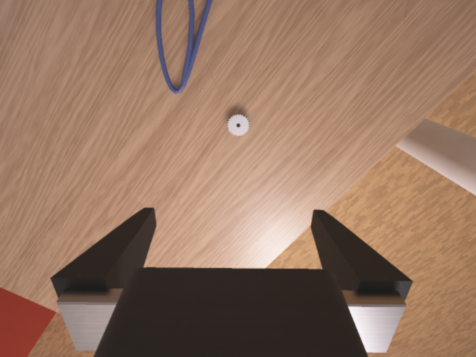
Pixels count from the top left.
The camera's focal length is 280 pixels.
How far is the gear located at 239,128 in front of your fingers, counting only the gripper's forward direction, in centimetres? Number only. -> 27.4
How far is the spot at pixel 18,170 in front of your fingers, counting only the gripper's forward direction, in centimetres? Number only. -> 27.6
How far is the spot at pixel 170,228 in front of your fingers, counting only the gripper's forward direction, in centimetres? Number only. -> 27.4
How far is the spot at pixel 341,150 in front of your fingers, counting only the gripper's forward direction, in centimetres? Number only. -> 28.4
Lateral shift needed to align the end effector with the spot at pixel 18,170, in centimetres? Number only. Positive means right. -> -33.3
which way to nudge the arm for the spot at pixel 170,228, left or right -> left
